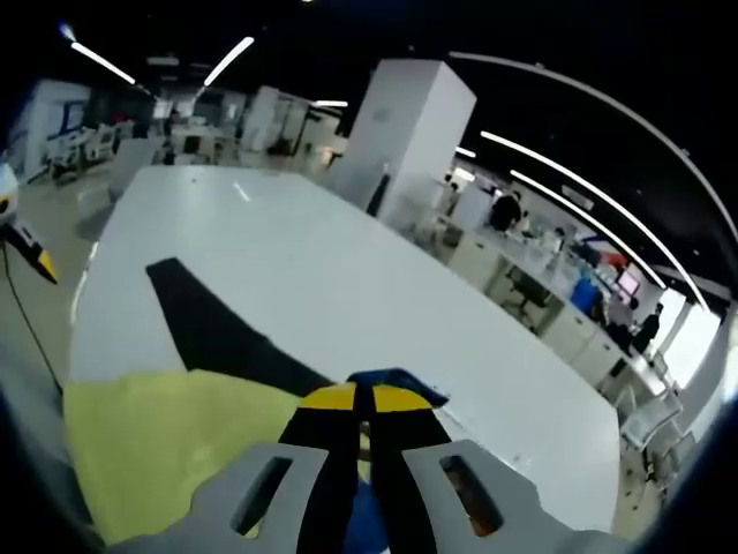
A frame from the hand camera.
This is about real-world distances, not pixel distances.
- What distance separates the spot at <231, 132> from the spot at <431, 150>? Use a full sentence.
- Measured in 3D, the distance from the spot at <231, 132> to the spot at <431, 150> is 4.40 metres.
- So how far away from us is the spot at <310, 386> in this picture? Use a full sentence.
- The camera sees the spot at <310, 386> at a depth of 0.34 metres.
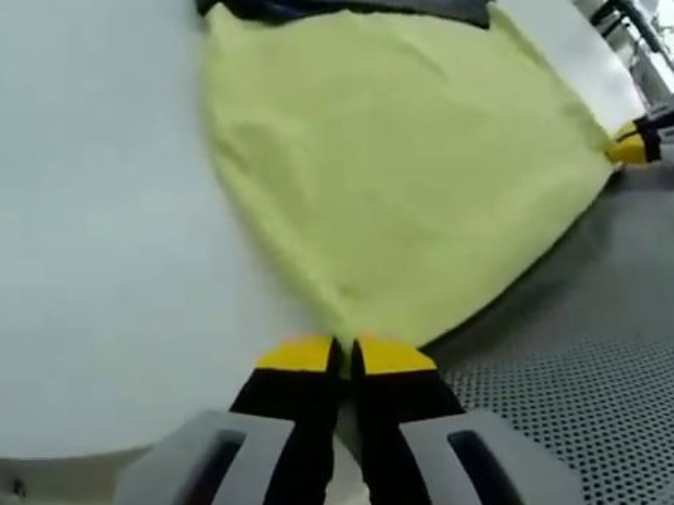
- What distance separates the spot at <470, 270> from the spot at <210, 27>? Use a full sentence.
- Measured in 3D, the distance from the spot at <470, 270> to the spot at <210, 27> is 0.22 metres.
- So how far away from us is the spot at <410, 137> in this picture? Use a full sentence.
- The camera sees the spot at <410, 137> at a depth of 0.18 metres.
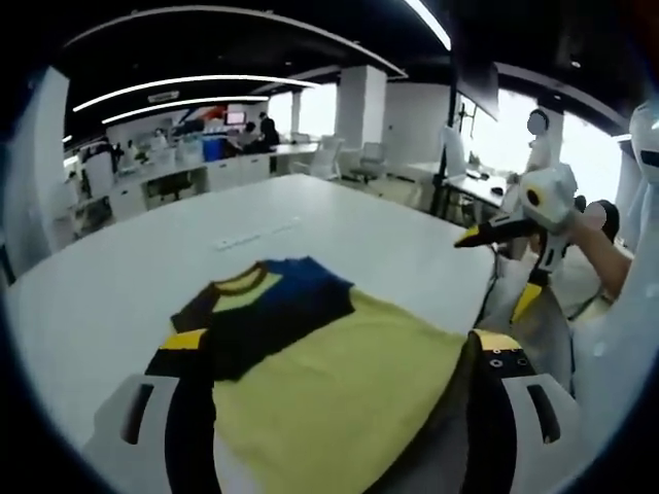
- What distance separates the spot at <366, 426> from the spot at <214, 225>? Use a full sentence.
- Measured in 3D, the distance from the spot at <366, 426> to the spot at <214, 225> is 0.69 metres.
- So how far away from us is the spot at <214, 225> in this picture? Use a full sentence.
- The camera sees the spot at <214, 225> at a depth of 0.64 metres.
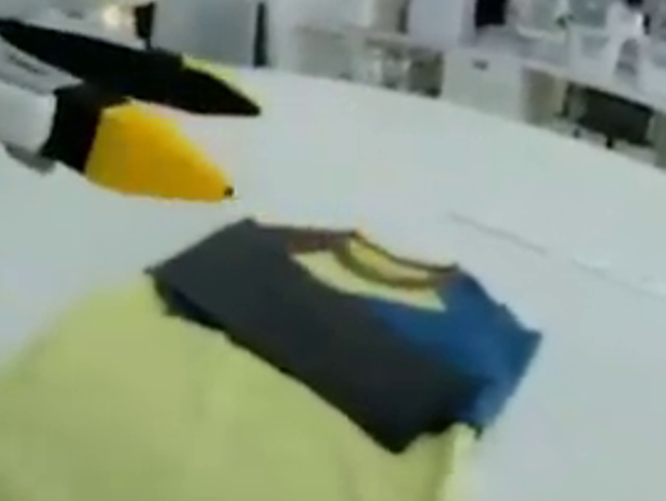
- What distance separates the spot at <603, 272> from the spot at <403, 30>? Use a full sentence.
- Measured in 3D, the distance from the spot at <603, 272> to the spot at <403, 30> is 2.46 metres.
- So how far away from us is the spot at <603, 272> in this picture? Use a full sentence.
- The camera sees the spot at <603, 272> at a depth of 0.56 metres.
